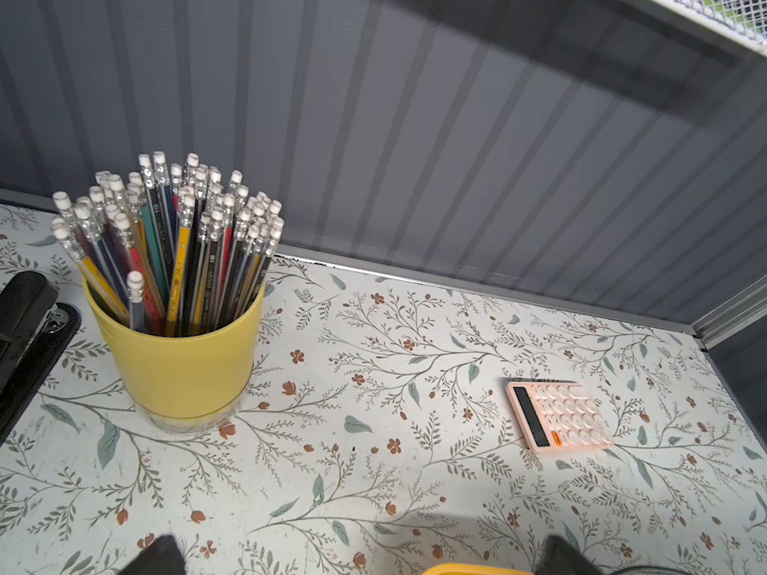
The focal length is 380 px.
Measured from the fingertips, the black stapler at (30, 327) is 36.2 centimeters away.
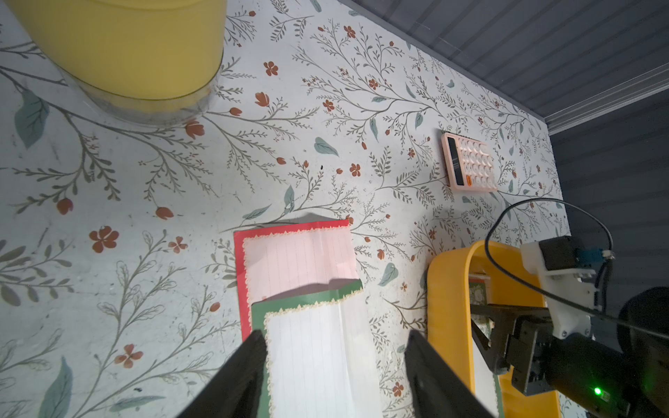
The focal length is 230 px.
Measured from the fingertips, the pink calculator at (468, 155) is 38.0 centimeters away.
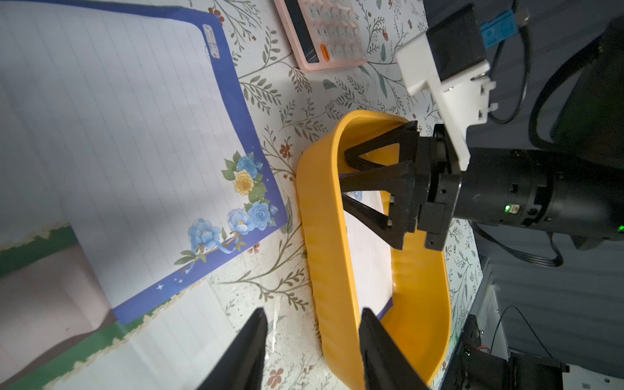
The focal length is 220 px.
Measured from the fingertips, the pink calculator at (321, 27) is 25.7 centimeters away.
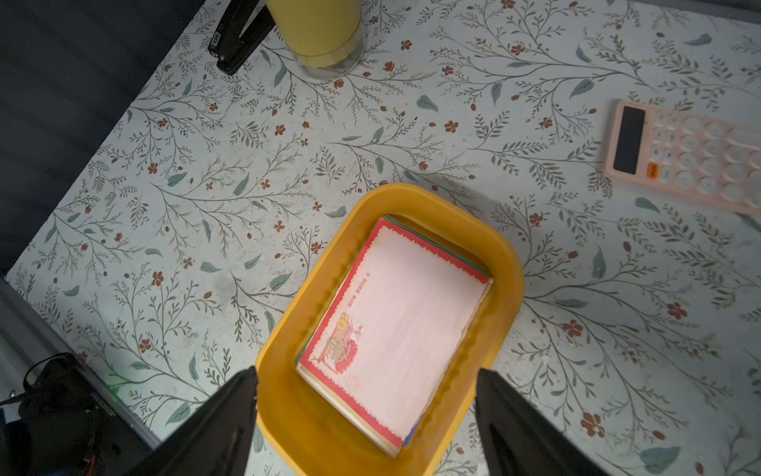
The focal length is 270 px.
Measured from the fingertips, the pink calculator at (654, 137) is 37.6 centimeters away.
